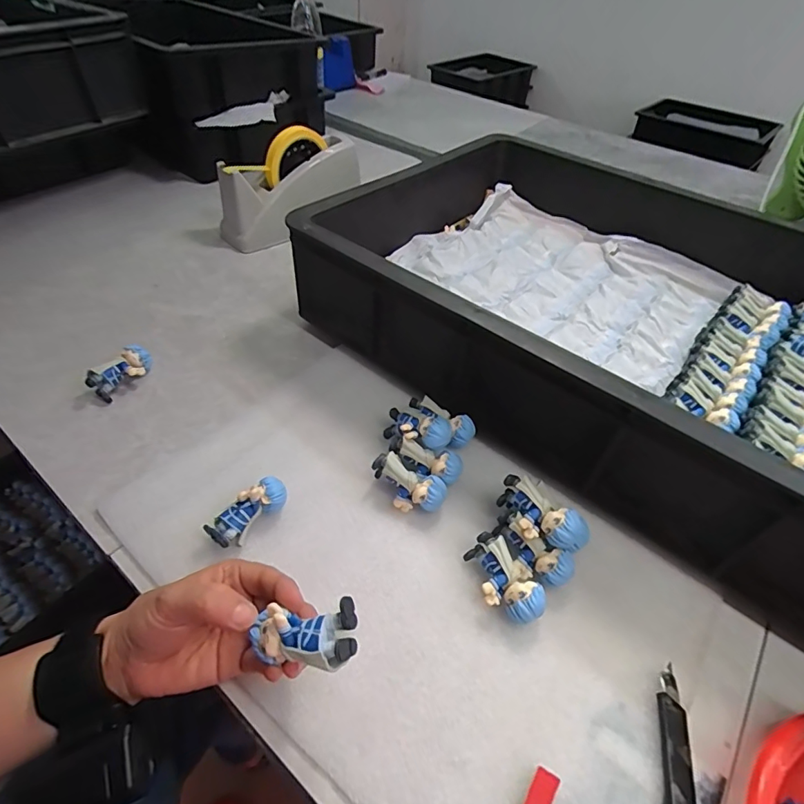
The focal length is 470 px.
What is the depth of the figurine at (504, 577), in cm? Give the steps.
Edges: (476, 538), (541, 616)
True span ~ 7.1 cm
Span in the image = sqrt((541 - 476)**2 + (616 - 538)**2) = 102 px
Distance = focal length * true span / span in the image = 470 * 7.1 / 102 = 32.7 cm
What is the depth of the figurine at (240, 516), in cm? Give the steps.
Edges: (214, 542), (282, 482)
True span ~ 6.9 cm
Span in the image = sqrt((282 - 214)**2 + (542 - 482)**2) = 91 px
Distance = focal length * true span / span in the image = 470 * 6.9 / 91 = 35.6 cm
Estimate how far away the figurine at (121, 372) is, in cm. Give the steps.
Edges: (93, 391), (146, 349)
True span ~ 6.5 cm
Span in the image = sqrt((146 - 93)**2 + (391 - 349)**2) = 68 px
Distance = focal length * true span / span in the image = 470 * 6.5 / 68 = 44.9 cm
